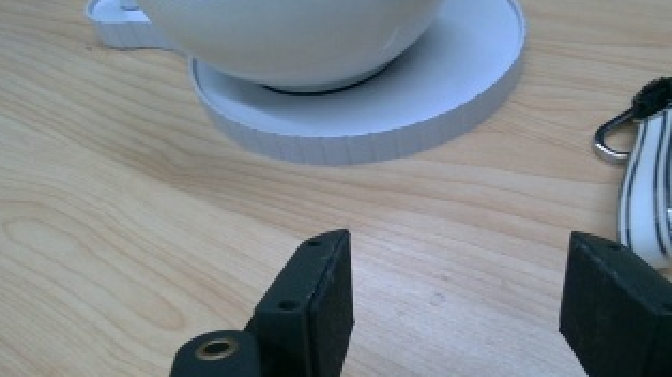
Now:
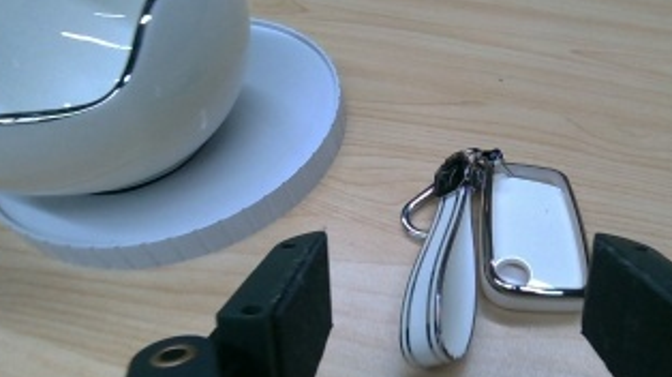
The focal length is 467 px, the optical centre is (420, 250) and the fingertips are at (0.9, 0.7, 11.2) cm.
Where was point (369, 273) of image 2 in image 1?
[562, 187]
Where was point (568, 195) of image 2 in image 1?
out of view
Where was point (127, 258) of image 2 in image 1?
[325, 150]
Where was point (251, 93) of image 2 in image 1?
[439, 24]
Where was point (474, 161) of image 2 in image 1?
out of view
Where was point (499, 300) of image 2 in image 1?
out of view
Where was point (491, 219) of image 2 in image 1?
out of view
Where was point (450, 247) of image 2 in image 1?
[669, 159]
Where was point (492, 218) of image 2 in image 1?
out of view
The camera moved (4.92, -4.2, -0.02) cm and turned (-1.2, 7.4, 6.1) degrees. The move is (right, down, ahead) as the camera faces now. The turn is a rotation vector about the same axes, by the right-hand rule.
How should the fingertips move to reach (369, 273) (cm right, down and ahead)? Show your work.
In image 1: (562, 187)
Lens distortion: small
Corrected for the turn = (562, 187) rotated by (1.2, -7.4, -6.1) degrees = (491, 168)
Shift in x = 491 − 369 = 122 px
Pixels from centre = 491 − 420 = 71 px
Depth = (focal length × move right − pixels from centre × move ahead) / shift = (467 × 4.92 − 71 × (-0.02)) / 122 = (2297.64 − (-1.42)) / 122 = 2299.06 / 122 = 18.8 cm
Right of the camera = (x − centre x) × depth / focal length = (369 − 420) × 18.8 / 467 = -2.1 cm
Down from the camera = (y − centre y) × depth / focal length = (273 − 250) × 18.8 / 467 = 0.9 cm
Offset = (right, down, depth) − fingertips = (-2.1, 0.9, 18.8) − (0.9, 0.7, 11.2) = (-3.0, 0.2, 7.6) cm
Would closing now pinch that exact spot? no
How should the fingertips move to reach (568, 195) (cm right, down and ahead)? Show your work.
In image 1: out of view, so can't triangulate
Depth ≈ 19.1 cm
Right of the camera = (x − centre x) × depth / focal length = (568 − 420) × 19.1 / 467 = 6.1 cm
Down from the camera = (y − centre y) × depth / focal length = (195 − 250) × 19.1 / 467 = -2.2 cm
Offset = (right, down, depth) − fingertips = (6.1, -2.2, 19.1) − (0.9, 0.7, 11.2) = (5.2, -2.9, 7.9) cm
Would closing now pinch that exact spot? no
